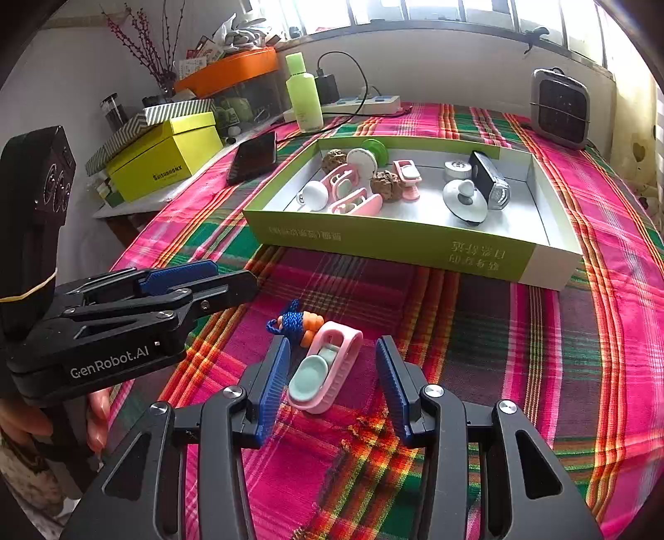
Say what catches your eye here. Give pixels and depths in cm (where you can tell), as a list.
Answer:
- green-sided white box (399,243): 15.3 cm
- blue-and-orange knotted cord (296,324)

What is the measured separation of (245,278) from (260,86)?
0.648 metres

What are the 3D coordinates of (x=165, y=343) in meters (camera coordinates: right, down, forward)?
(-0.059, 0.023, 0.075)

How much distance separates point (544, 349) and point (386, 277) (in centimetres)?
11.3

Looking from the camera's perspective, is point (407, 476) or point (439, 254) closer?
point (407, 476)

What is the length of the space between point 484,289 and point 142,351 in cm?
17.7

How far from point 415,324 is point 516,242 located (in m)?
0.075

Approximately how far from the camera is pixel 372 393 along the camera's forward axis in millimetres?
118

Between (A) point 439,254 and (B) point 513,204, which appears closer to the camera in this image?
(A) point 439,254

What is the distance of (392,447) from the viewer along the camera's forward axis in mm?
98

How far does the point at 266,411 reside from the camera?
0.074 m

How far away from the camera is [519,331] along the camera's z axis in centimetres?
11.6

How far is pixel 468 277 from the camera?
0.148m

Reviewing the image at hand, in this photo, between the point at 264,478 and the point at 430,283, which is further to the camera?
the point at 430,283

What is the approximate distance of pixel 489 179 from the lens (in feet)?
0.548

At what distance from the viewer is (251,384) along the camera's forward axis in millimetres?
83

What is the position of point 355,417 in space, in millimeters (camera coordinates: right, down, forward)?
(12, 68, 111)

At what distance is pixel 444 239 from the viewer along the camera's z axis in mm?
135
